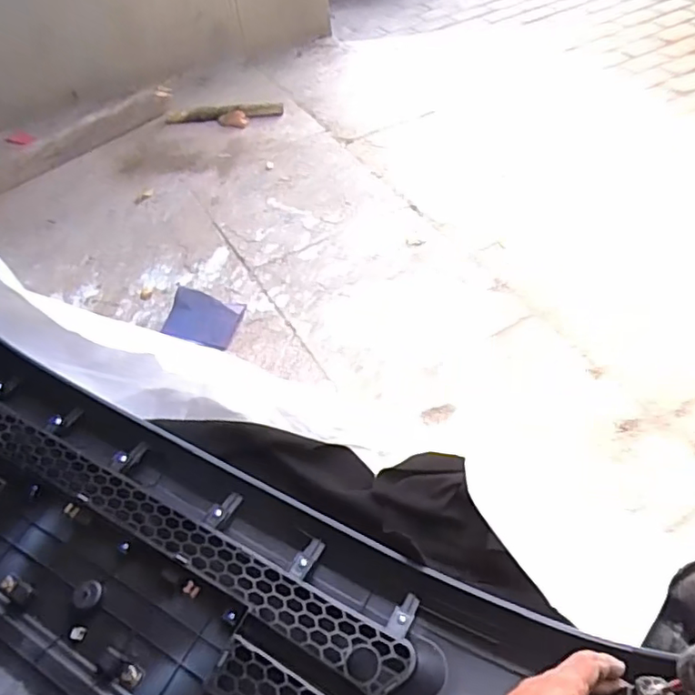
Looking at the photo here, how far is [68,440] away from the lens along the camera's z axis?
0.875 meters

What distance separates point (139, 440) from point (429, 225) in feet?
2.382

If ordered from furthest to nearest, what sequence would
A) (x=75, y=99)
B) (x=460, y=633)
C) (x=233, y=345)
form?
(x=75, y=99) → (x=233, y=345) → (x=460, y=633)

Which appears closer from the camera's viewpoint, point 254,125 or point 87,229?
point 87,229

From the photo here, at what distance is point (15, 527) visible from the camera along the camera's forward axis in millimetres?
813

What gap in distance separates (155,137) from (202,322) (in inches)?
28.69

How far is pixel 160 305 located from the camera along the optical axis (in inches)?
44.14

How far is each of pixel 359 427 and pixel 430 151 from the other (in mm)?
840

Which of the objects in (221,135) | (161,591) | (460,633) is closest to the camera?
(460,633)

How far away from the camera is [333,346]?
1015 mm

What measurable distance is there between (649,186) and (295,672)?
4.394 feet

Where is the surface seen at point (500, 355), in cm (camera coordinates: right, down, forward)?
(26.8, 1.3, 99.6)

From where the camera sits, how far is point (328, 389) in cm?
94.6

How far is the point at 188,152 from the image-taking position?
4.800ft

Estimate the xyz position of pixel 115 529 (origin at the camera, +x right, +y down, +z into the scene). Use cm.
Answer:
(-31.3, 24.7, 78.0)

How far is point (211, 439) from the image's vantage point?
34.21 inches

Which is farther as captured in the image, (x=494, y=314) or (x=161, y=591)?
(x=494, y=314)

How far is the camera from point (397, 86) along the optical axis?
5.594 ft

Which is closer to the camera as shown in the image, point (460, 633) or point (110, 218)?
point (460, 633)

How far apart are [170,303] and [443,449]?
1.984 feet

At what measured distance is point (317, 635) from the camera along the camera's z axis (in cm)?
66.8

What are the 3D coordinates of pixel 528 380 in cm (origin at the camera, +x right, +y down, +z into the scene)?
(30.4, 5.6, 95.5)

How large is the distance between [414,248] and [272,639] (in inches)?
30.95
